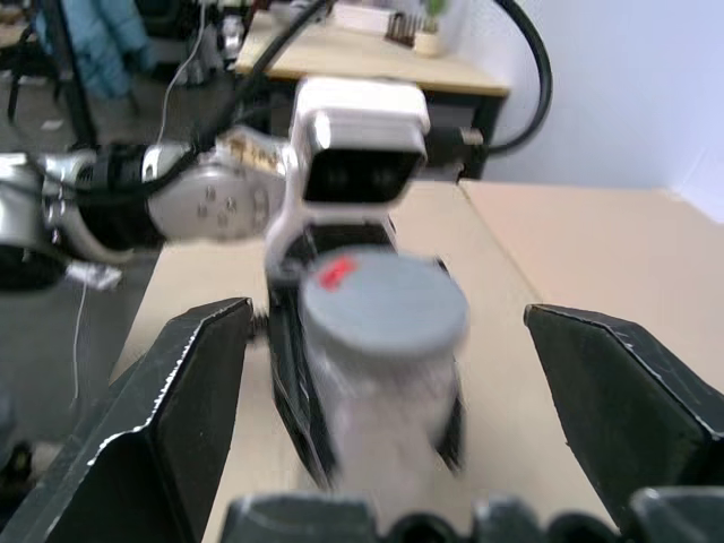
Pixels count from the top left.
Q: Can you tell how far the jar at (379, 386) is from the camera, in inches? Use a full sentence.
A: The estimated depth of the jar at (379, 386) from the camera is 4.3 in.
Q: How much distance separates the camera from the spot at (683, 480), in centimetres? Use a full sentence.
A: The spot at (683, 480) appears at a camera distance of 6.0 cm.
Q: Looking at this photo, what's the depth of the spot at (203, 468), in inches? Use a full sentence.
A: Looking through the camera, the spot at (203, 468) is about 2.8 in away.
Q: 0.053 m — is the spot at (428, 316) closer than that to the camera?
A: no
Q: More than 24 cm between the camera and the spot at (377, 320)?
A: no
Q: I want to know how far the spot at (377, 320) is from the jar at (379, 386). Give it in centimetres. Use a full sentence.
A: Between the spot at (377, 320) and the jar at (379, 386), the distance is 1.6 cm.
